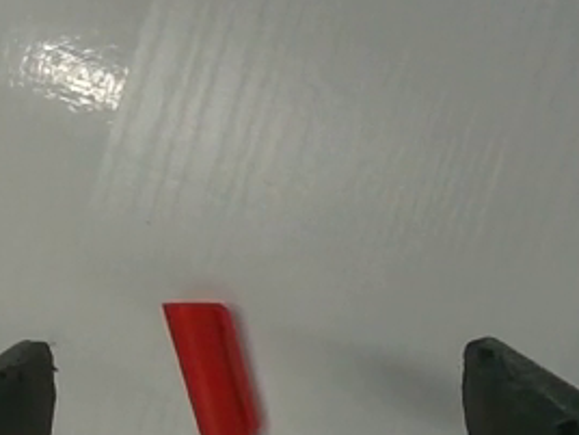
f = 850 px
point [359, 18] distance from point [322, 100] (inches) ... 0.8
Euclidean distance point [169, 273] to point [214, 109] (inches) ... 1.6
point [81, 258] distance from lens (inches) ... 8.5
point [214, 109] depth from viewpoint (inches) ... 8.0
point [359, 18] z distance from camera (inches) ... 7.6
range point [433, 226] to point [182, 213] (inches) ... 2.4
